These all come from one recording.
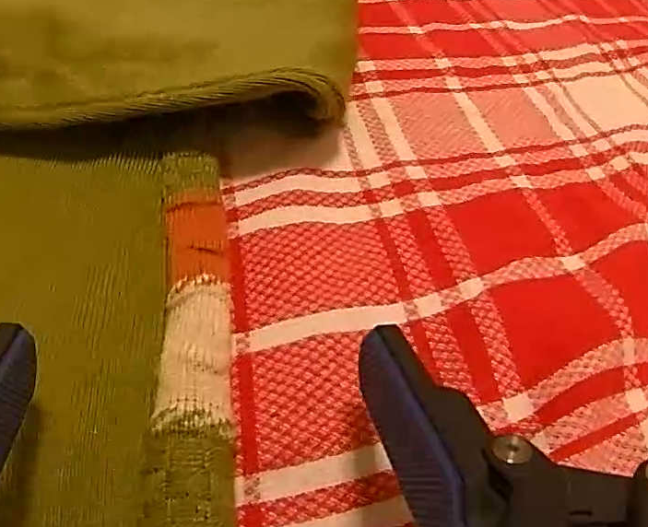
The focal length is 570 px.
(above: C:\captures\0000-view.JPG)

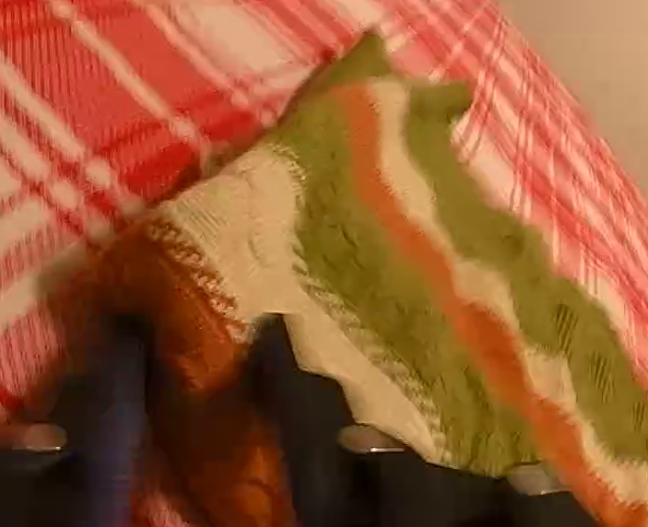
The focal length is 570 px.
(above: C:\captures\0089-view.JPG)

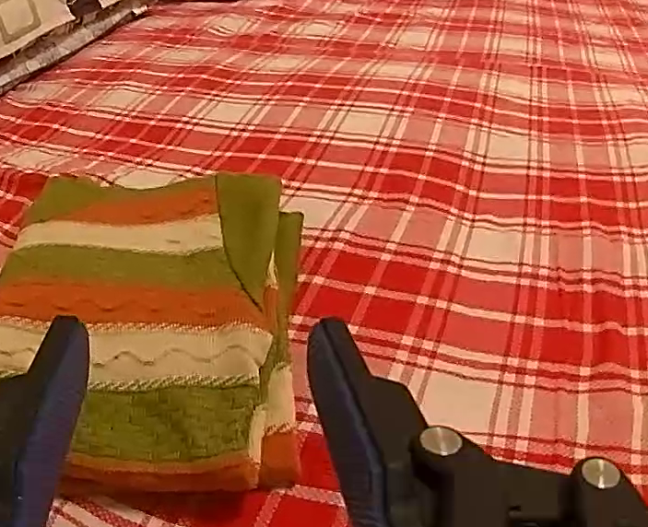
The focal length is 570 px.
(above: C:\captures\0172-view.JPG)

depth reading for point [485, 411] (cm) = 32
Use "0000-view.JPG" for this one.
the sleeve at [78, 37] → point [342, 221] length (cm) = 12
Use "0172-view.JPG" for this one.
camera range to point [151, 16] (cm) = 99
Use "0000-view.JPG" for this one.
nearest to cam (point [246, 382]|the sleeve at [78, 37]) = point [246, 382]
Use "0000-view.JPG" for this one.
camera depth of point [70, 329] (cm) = 13
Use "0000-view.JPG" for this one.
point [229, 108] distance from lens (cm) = 21
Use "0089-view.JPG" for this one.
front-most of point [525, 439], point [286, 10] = point [525, 439]
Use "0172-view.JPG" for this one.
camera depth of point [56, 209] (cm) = 42
